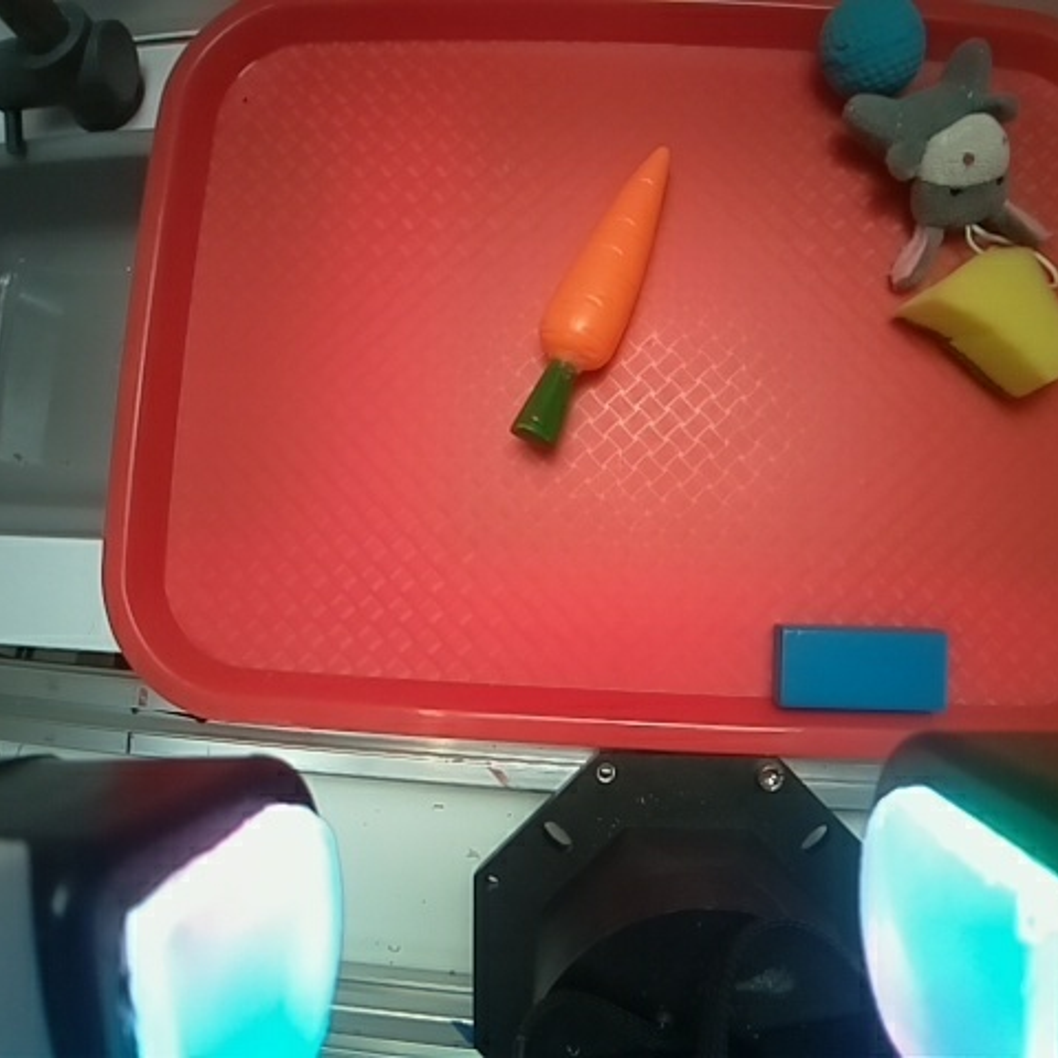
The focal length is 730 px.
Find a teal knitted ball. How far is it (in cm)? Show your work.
Pixel: (876, 38)
Edge pixels: (821, 48), (924, 48)
Size in pixels = 924 - 821 = 103 px
Actual size: about 4.1 cm
Depth = focal length * actual size / size in pixels = 730 * 4.1 / 103 = 29.1 cm
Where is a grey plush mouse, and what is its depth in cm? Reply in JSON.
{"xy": [948, 153], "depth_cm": 26.4}
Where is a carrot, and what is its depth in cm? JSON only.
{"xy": [598, 283], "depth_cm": 27.9}
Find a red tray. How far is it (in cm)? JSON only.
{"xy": [349, 530], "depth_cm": 28.8}
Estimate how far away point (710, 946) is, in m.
0.20
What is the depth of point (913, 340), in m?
0.29
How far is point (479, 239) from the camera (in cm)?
29.7
